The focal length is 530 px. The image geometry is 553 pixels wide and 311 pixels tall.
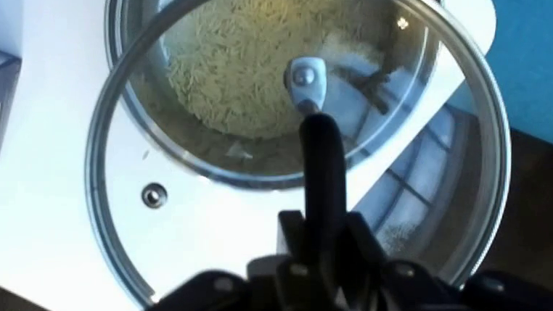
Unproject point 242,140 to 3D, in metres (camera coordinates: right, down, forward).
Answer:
(-0.016, -0.007, 0.239)

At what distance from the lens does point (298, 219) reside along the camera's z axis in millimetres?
159

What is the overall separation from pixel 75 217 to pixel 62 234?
0.063 ft

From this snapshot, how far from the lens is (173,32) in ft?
0.723

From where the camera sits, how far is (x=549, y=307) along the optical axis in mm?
116

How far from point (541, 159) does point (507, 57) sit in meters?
0.682

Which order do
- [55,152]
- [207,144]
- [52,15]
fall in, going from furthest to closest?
[55,152] > [52,15] > [207,144]

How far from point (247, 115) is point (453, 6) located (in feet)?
0.680

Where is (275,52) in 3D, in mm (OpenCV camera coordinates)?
(-1, -44, 231)

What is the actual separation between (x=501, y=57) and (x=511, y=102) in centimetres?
7.0

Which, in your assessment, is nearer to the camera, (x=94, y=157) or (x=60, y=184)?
(x=94, y=157)

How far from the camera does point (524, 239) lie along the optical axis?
127.3 centimetres

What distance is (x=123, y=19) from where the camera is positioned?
287 mm

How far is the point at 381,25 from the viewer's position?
9.37 inches

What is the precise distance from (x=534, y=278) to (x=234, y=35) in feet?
4.278

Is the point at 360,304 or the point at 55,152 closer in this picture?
the point at 360,304

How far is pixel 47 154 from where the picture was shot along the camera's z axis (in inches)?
15.20

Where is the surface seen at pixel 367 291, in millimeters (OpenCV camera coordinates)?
(23, 35, 138)

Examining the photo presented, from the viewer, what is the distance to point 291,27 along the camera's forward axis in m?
0.229

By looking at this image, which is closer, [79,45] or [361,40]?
[361,40]

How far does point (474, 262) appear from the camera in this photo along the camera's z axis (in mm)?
248

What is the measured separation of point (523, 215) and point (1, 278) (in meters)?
1.137

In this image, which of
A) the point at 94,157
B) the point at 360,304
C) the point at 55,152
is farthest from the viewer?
the point at 55,152
